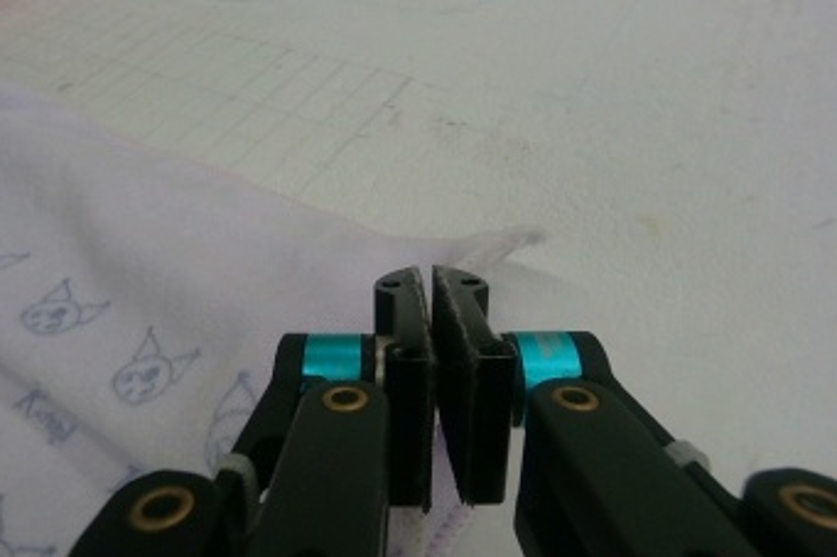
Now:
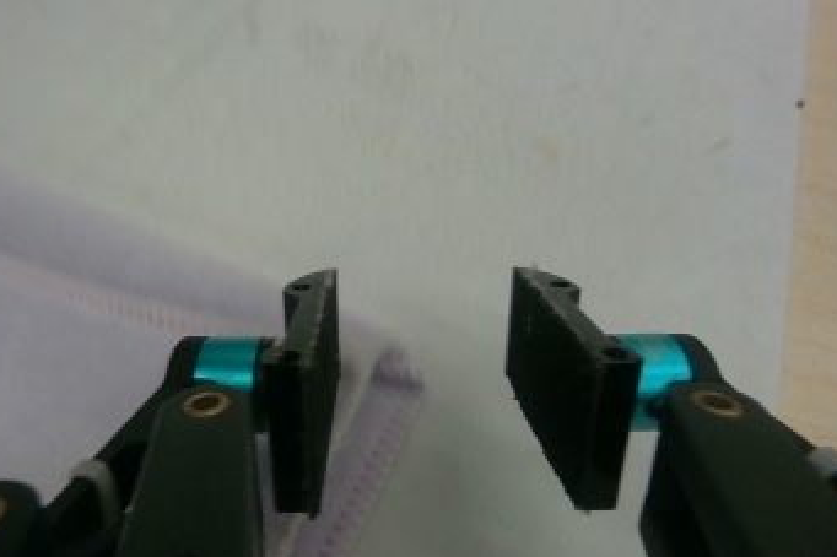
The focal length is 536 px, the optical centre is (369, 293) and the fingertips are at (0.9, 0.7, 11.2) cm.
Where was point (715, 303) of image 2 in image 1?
[814, 366]
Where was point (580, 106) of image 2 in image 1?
[684, 185]
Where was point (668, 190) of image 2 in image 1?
[769, 262]
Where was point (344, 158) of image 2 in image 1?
[468, 225]
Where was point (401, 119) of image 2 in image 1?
[518, 193]
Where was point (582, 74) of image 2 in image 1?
[688, 157]
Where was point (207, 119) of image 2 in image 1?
[357, 190]
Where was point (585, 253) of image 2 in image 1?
[683, 315]
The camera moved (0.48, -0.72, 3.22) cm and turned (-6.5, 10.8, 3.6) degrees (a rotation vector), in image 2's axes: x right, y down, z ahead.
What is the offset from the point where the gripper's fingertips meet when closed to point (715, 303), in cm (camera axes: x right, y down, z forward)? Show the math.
Match in image 1: (814, 366)
Lens distortion: small
Corrected for the turn = (814, 366) rotated by (6.5, -10.8, -3.6) degrees = (664, 278)
Parallax in x = 664 − 715 = -51 px
Pixels from centre = 664 − 369 = 295 px
Depth = (focal length × move right − pixels from centre × move ahead) ÷ parallax = (536 × 0.48 − 295 × 3.22) ÷ (-51) = (257.28 − 949.9) ÷ (-51) = -692.62 ÷ (-51) = 13.6 cm
Right of the camera = (x − centre x) × depth ÷ focal length = (715 − 369) × 13.6 ÷ 536 = 8.8 cm
Down from the camera = (y − centre y) × depth ÷ focal length = (303 − 293) × 13.6 ÷ 536 = 0.3 cm
Offset = (right, down, depth) − fingertips = (8.8, 0.3, 13.6) − (0.9, 0.7, 11.2) = (7.9, -0.4, 2.4) cm
Between the fingers? no
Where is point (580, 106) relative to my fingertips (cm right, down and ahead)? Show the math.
Match in image 1: (684, 185)
Lens distortion: small, but the point shifts too little to triangulate reliably
Depth by eye ≈ 17.6 cm
Right of the camera = (x − centre x) × depth ÷ focal length = (580 − 369) × 17.6 ÷ 536 = 6.9 cm
Down from the camera = (y − centre y) × depth ÷ focal length = (106 − 293) × 17.6 ÷ 536 = -6.1 cm
Offset = (right, down, depth) − fingertips = (6.9, -6.1, 17.6) − (0.9, 0.7, 11.2) = (6.0, -6.8, 6.4) cm
Between the fingers? no
